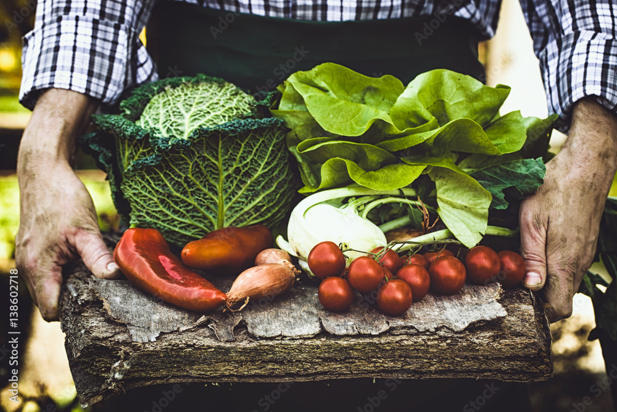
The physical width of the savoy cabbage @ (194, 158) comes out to 0.20m.
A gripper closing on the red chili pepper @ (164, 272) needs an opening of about 0.04m.
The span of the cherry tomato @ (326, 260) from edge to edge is 0.03m.
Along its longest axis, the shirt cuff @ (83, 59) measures 0.13m.
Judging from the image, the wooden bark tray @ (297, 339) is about 0.36m long.
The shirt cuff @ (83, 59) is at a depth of 0.47m.
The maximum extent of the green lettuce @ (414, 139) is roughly 0.25m.
